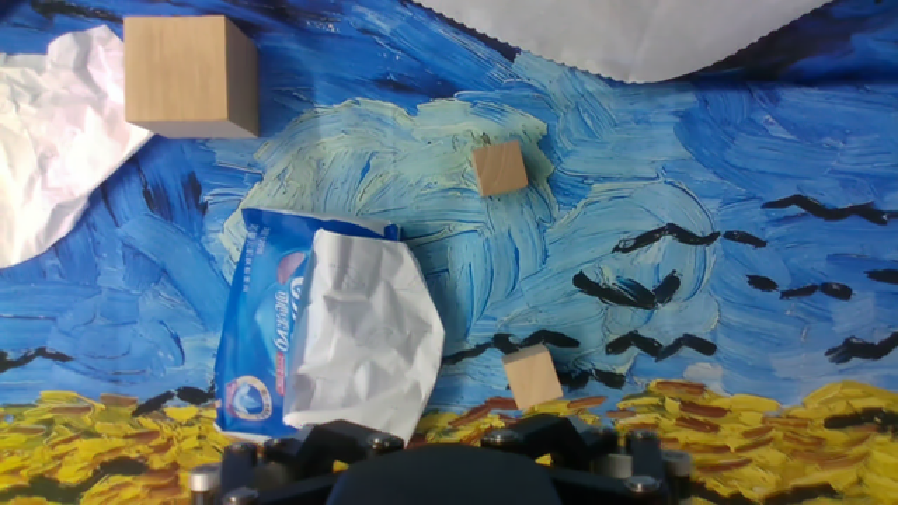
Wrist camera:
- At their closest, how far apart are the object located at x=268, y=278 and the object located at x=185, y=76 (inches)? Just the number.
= 1.9
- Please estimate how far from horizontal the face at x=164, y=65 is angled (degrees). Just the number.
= 0
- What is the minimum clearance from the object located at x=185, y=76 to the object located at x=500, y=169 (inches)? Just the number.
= 5.5
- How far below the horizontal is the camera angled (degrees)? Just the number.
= 89
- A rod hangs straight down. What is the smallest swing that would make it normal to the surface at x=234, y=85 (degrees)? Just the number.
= 86
